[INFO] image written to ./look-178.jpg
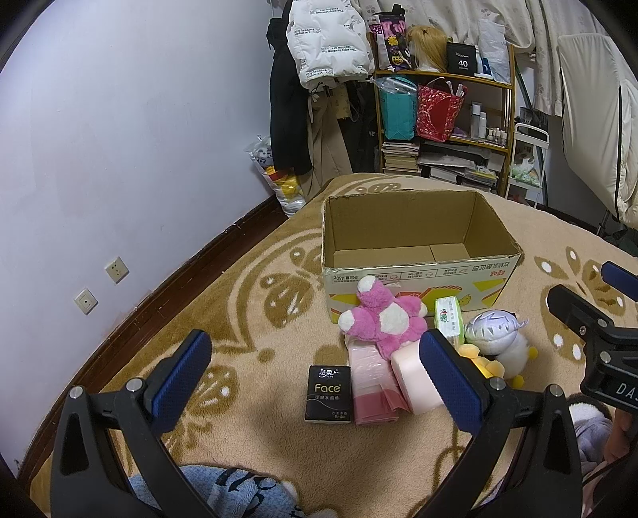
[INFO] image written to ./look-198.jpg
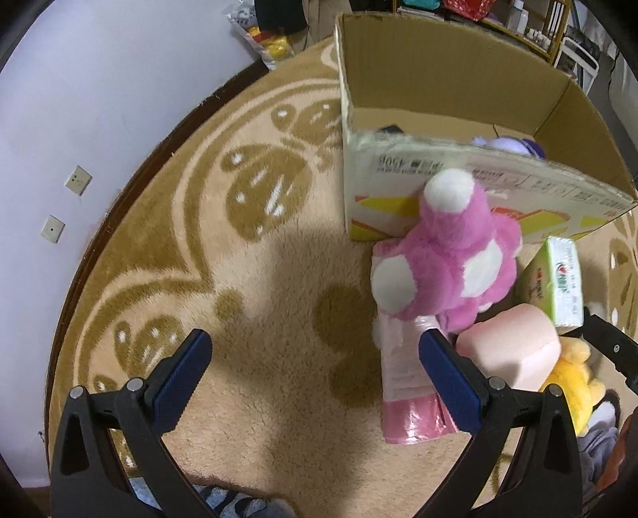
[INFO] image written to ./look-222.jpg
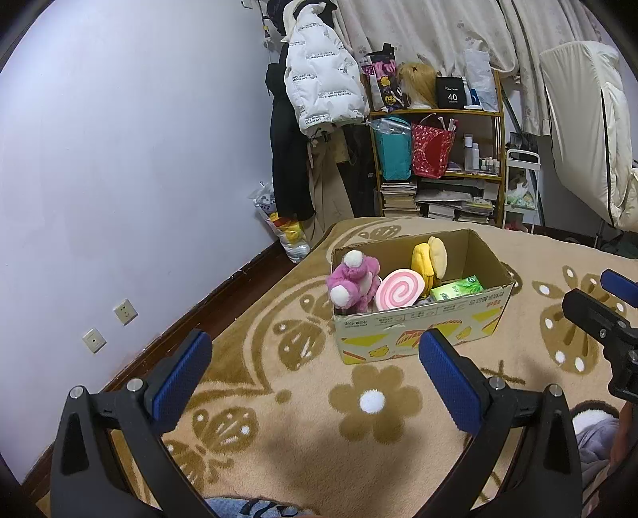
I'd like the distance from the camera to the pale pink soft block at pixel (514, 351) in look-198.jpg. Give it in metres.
Around 0.097 meters.
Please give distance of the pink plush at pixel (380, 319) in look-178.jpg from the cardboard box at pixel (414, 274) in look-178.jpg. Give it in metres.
Around 0.058 meters.
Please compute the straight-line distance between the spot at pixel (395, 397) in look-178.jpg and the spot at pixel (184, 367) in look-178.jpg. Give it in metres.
Around 0.203 meters.
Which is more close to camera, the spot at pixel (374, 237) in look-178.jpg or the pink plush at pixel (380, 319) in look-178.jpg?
The pink plush at pixel (380, 319) in look-178.jpg.
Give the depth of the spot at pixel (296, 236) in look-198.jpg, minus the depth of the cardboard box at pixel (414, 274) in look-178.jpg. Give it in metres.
-0.045 meters.
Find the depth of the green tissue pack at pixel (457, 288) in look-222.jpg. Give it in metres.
Around 0.285 meters.
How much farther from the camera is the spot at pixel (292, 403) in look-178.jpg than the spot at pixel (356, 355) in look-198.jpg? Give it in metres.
0.081 meters.
